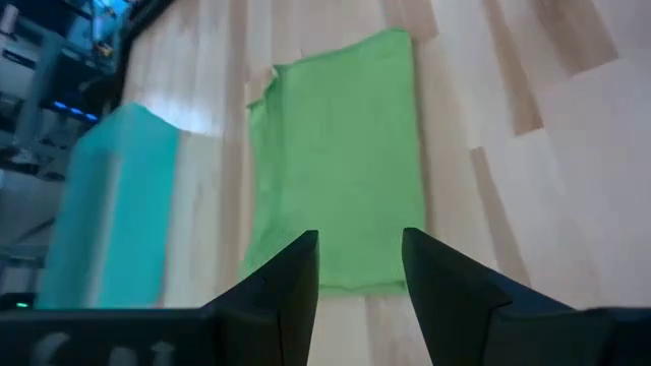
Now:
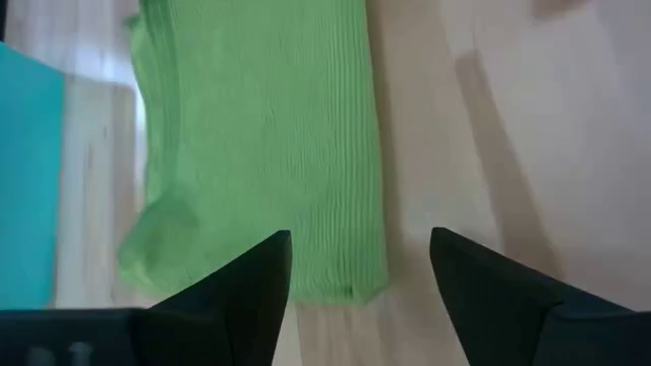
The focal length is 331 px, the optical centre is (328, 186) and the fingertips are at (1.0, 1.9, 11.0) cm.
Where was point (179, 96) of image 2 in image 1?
[283, 155]
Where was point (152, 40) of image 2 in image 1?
[268, 118]
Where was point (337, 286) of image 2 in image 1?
[395, 281]
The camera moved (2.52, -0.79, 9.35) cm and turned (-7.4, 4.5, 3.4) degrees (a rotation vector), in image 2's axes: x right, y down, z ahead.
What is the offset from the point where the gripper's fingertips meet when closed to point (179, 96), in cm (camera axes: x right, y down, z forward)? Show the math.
In image 1: (283, 155)
Lens distortion: small
Without the rotation = (283, 155) rotated by (7.4, -4.5, -3.4) degrees = (252, 114)
Parallax in x = 252 - 179 = 73 px
Pixels from centre = 252 - 328 = -76 px
Depth = (focal length * move right - pixels from centre * move ahead) / parallax = (331 * 2.52 - (-76) * 9.35) / 73 = (834.12 - (-710.6)) / 73 = 1544.72 / 73 = 21.2 cm
Right of the camera = (x - centre x) * depth / focal length = (179 - 328) * 21.2 / 331 = -9.5 cm
Down from the camera = (y - centre y) * depth / focal length = (96 - 186) * 21.2 / 331 = -5.8 cm
From the fingertips = (right, down, depth) - fingertips = (-9.5, -5.8, 21.2) - (1.0, 1.9, 11.0) = (-10.5, -7.7, 10.2) cm
Between the fingers? no
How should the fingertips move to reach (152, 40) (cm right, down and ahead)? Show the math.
In image 1: (268, 118)
Lens distortion: small
Without the rotation = (268, 118) rotated by (7.4, -4.5, -3.4) degrees = (233, 75)
Parallax in x = 233 - 152 = 81 px
Pixels from centre = 233 - 328 = -95 px
Depth = (focal length * move right - pixels from centre * move ahead) / parallax = (331 * 2.52 - (-95) * 9.35) / 81 = (834.12 - (-888.25)) / 81 = 1722.37 / 81 = 21.3 cm
Right of the camera ~ -11.6 cm
Down from the camera ~ -9.5 cm
From the fingertips = (right, down, depth) - fingertips = (-11.6, -9.5, 21.3) - (1.0, 1.9, 11.0) = (-12.6, -11.4, 10.3) cm
Between the fingers? no
